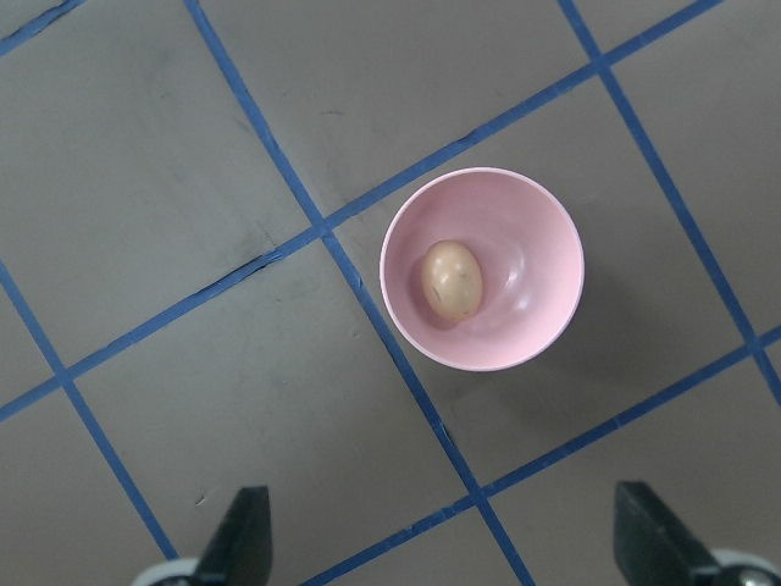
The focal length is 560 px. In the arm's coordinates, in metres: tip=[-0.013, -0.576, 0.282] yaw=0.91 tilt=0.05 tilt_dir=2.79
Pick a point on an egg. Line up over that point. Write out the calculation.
Egg: at (452, 277)
Going straight down, the gripper lands at: (415, 349)
Offset right in the image ~ 0.025 m
Offset up in the image ~ 0.056 m
Image right, in the arm's axes = (cos(yaw), sin(yaw)) = (cos(0.91), sin(0.91)) = (0.614, 0.790)
Image up, in the arm's axes = (-sin(yaw), cos(yaw)) = (-0.790, 0.614)
Move = offset right * image right + offset up * image up = 0.025 * (0.614, 0.790) + 0.056 * (-0.790, 0.614) = (-0.029, 0.054) m
Target = tip + move = (-0.013, -0.576) + (-0.029, 0.054) = (-0.042, -0.522) m
Distance to move = sqrt((-0.029)**2 + 0.054**2) = 0.061 m
Already lined up (within 0.02 m)? 0.061 >= 0.02, so no
